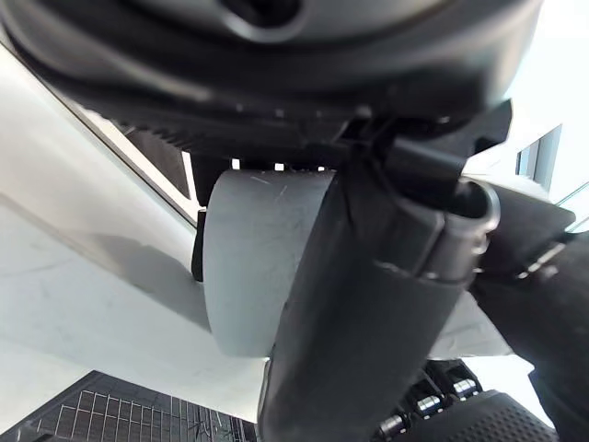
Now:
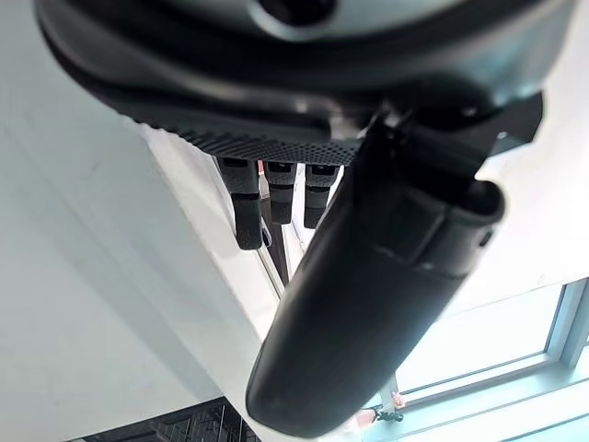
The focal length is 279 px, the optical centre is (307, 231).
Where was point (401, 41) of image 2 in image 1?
on the gripper
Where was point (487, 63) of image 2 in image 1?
on the gripper
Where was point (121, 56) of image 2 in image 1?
on the gripper
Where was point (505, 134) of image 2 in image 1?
on the gripper
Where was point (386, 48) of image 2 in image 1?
on the gripper
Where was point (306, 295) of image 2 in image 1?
on the gripper
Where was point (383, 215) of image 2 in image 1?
on the gripper
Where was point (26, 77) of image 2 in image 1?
out of view
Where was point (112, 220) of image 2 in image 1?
out of view
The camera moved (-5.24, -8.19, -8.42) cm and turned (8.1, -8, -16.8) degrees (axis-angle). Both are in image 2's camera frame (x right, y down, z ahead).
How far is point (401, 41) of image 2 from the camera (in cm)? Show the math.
In image 1: it moves with the camera, so can't triangulate
Depth ≈ 4.4 cm
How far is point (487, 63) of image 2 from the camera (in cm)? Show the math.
In image 1: it moves with the camera, so can't triangulate
Depth ≈ 4.5 cm
